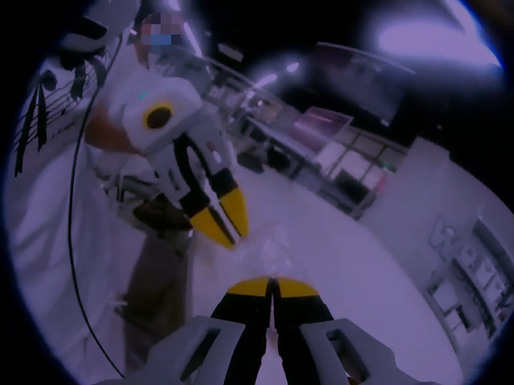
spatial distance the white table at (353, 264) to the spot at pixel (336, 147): 461 cm
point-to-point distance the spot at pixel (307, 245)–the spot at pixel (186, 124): 28 cm
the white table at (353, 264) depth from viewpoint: 37 cm
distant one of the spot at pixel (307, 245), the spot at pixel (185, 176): the spot at pixel (307, 245)
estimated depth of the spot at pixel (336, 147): 433 cm
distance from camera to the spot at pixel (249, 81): 385 cm
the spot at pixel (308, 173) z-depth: 242 cm
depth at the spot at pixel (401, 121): 247 cm
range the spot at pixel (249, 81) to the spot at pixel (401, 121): 394 cm
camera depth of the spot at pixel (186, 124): 13 cm
